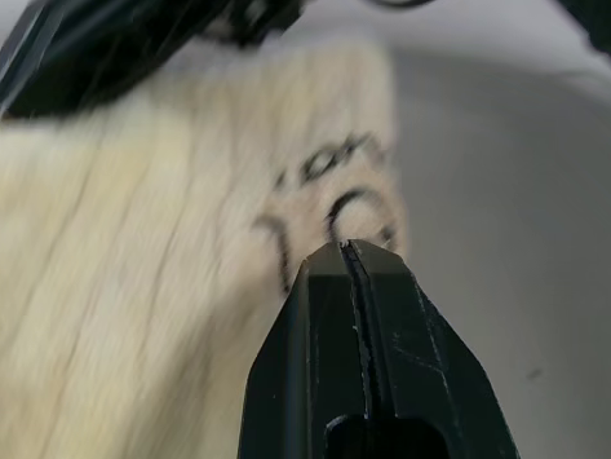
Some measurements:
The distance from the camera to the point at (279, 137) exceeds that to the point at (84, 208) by 21 mm.
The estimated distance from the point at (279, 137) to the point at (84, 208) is 52 mm.
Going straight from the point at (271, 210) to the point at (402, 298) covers 57 mm.
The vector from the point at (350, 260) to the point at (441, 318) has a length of 18 mm.
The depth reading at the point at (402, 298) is 73 mm.
